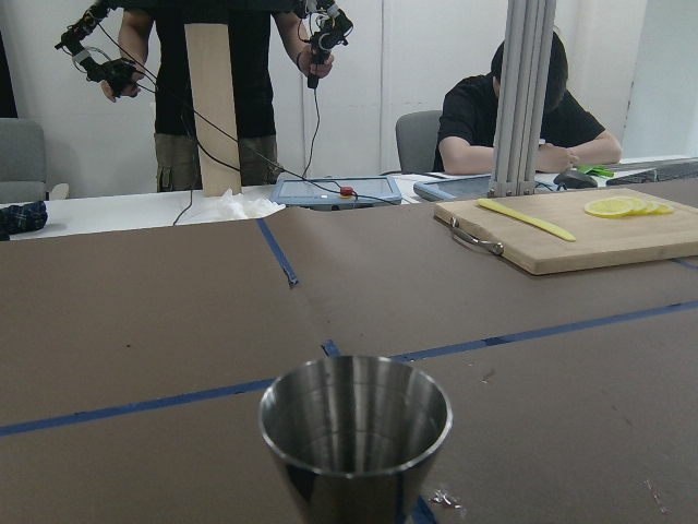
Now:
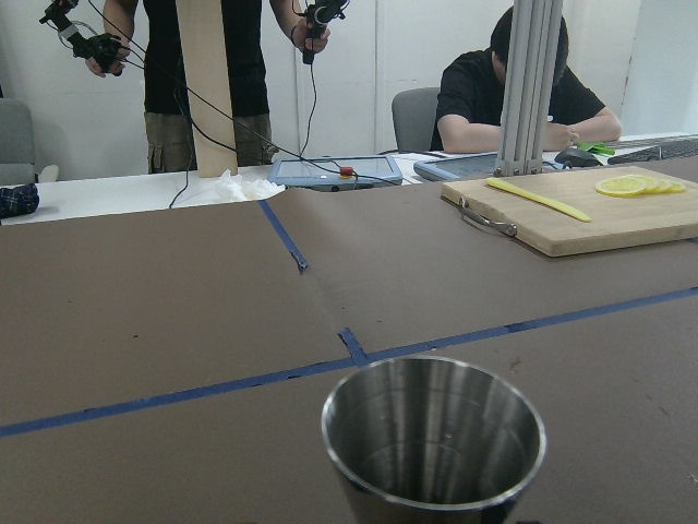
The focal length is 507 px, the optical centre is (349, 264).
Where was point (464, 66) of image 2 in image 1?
[465, 90]
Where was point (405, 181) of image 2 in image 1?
[404, 201]
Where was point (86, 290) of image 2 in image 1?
[85, 302]
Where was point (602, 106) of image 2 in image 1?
[602, 129]
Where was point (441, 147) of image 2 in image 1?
[442, 169]
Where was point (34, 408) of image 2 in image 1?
[28, 411]
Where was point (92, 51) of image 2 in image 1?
[105, 76]
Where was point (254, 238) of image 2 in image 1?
[249, 254]
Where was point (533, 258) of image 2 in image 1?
[517, 275]
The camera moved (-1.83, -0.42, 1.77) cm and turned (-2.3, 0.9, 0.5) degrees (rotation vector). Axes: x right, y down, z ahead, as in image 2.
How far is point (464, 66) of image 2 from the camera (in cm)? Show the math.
Same point in image 1: (465, 90)
Lens distortion: small
Without the rotation = (465, 90) rotated by (2.3, -0.9, -0.5) degrees = (457, 67)
Disparity in x = 457 - 464 = -7 px, too small to triangulate
Depth ~ 156.9 cm
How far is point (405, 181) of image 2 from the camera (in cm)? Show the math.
Same point in image 1: (404, 201)
Lens distortion: small
Without the rotation = (404, 201) rotated by (2.3, -0.9, -0.5) degrees = (396, 180)
Disparity in x = 396 - 405 = -9 px, too small to triangulate
Depth ~ 118.0 cm
